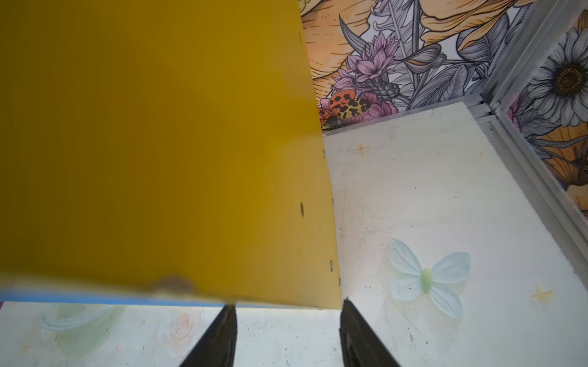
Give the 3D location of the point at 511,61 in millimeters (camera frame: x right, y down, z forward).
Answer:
(379, -213, 350)

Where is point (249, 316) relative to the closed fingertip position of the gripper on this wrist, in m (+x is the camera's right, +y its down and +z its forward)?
(-0.062, 0.135, 0.240)

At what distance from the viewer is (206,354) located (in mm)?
63

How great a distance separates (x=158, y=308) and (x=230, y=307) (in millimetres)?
410

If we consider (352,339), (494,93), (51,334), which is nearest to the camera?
(352,339)

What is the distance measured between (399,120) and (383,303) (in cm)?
32.1

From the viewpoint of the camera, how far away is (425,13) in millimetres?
298

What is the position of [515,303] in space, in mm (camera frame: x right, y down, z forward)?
(283, 126, 255)

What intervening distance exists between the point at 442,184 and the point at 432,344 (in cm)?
22.0

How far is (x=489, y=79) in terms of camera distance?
39.3 centimetres

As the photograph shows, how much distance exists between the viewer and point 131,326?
0.386m

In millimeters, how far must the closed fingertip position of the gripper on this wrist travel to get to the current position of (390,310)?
260

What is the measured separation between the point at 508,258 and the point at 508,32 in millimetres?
328

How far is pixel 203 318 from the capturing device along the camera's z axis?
1.160 ft

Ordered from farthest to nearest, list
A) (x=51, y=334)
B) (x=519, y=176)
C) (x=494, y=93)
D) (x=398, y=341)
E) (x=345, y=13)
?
1. (x=51, y=334)
2. (x=494, y=93)
3. (x=519, y=176)
4. (x=345, y=13)
5. (x=398, y=341)

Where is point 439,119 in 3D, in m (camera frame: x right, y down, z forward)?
(0.287, -0.133, 0.390)

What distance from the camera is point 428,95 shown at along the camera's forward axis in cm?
41.5

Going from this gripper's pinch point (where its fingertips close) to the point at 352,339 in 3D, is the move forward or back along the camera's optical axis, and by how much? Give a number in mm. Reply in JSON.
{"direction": "back", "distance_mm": 22}

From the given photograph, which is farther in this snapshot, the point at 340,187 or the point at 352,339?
the point at 340,187

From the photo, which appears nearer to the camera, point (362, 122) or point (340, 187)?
point (340, 187)

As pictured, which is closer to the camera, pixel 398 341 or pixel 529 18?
pixel 398 341

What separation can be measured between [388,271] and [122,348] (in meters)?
0.480

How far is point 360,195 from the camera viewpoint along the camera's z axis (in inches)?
14.54

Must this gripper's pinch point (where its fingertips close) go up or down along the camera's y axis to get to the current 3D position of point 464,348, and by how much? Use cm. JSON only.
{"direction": "down", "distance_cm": 12.6}

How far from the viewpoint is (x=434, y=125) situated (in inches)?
15.24

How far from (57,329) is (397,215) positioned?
0.715m

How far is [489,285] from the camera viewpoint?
269mm
